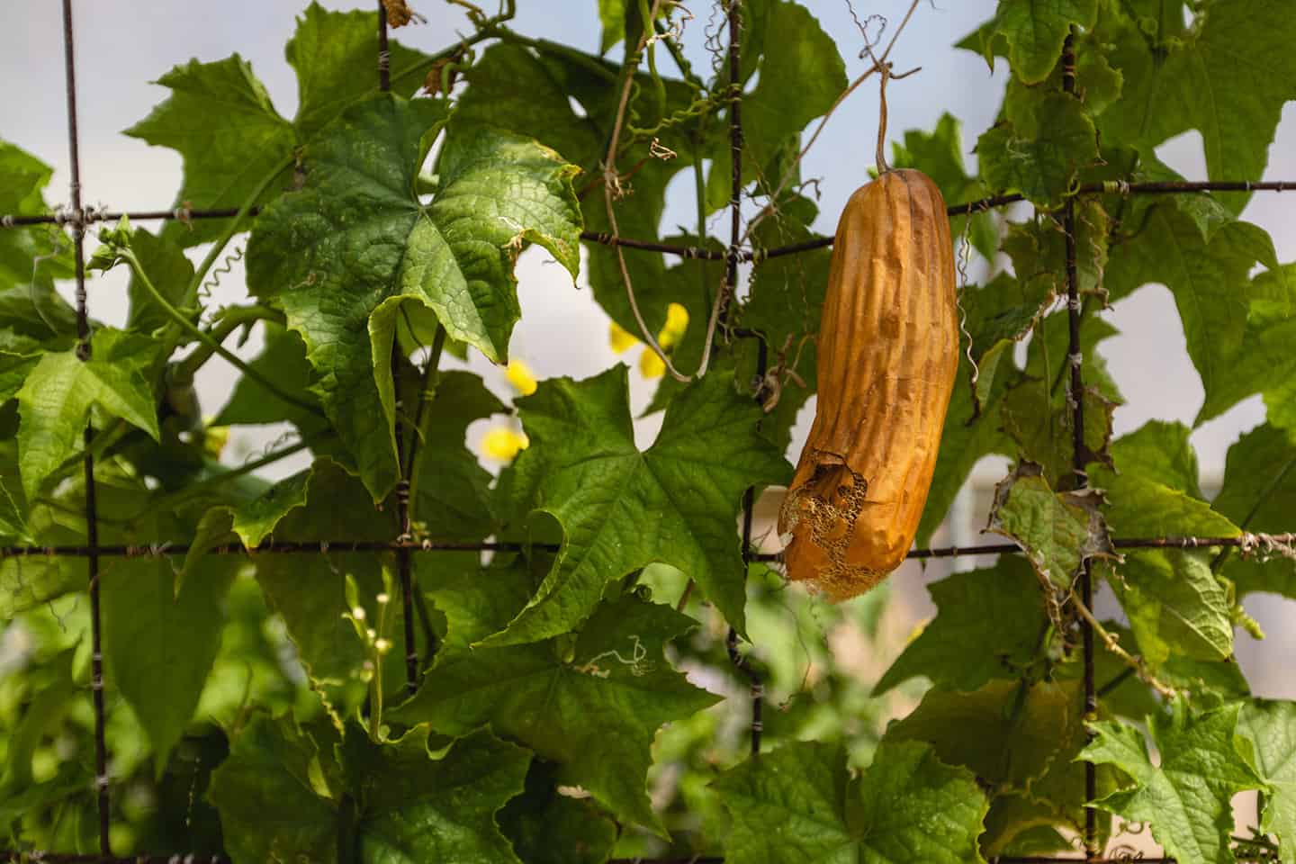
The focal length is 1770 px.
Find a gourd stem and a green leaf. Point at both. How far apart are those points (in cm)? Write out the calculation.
Gourd stem: at (883, 120), depth ≈ 81.5 cm
Green leaf: at (403, 256), depth ≈ 79.4 cm
Gap across the image ≈ 22.7 cm
Depth gap = 81.5 - 79.4 = 2.1 cm
Total distance = √(gap across the image² + depth gap²) = √(22.7² + 2.1²) = 22.8 cm
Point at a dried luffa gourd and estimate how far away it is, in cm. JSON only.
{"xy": [877, 388], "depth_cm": 78.0}
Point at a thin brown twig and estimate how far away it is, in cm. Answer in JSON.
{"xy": [1124, 653], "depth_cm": 85.9}
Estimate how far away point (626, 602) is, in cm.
85.5
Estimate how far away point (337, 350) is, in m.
0.780
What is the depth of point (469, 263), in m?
0.777
